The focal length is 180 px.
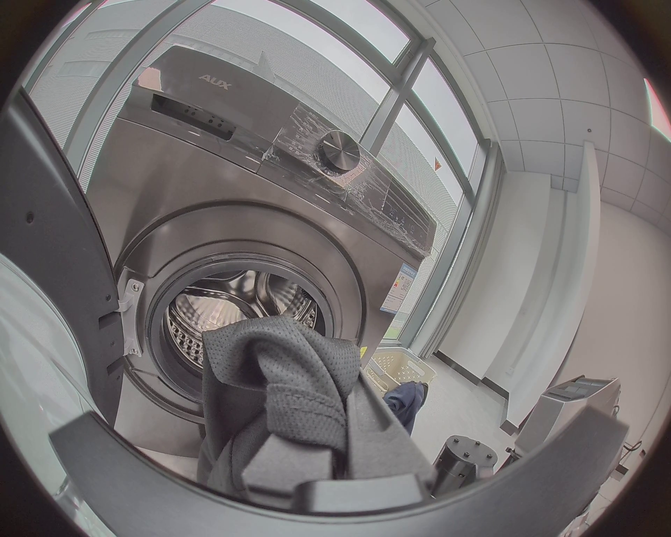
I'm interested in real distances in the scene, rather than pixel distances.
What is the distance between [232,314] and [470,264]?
7.414 ft

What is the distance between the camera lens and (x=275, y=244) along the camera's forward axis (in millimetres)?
247

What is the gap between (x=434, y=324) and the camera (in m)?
1.810

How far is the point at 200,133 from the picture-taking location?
5.78 inches

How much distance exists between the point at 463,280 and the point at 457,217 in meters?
0.746

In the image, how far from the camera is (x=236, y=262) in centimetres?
22.0

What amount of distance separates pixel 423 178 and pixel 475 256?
1.153 metres

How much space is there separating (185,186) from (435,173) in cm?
186.6

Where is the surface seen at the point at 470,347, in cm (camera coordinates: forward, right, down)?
(176.7, 163.9, 96.1)

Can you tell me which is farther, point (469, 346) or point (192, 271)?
point (469, 346)

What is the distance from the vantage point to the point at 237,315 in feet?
1.743

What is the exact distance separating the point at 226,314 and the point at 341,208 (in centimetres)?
49.3

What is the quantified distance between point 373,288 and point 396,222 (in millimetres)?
132

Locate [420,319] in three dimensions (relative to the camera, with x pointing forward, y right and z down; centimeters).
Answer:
(189.3, 96.0, 58.0)

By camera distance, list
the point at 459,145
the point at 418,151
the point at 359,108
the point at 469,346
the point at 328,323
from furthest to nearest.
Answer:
the point at 469,346, the point at 459,145, the point at 418,151, the point at 359,108, the point at 328,323

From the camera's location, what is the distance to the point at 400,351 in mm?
925

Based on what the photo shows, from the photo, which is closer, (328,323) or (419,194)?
(328,323)

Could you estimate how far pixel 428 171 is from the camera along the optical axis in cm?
137.7

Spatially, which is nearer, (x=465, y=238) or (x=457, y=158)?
(x=457, y=158)

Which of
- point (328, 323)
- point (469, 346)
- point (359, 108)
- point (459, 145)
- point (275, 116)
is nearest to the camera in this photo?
point (275, 116)

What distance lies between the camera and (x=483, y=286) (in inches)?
72.68

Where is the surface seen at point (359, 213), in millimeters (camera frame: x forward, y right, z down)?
(275, 37, -85)

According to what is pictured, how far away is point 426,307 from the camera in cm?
188.1
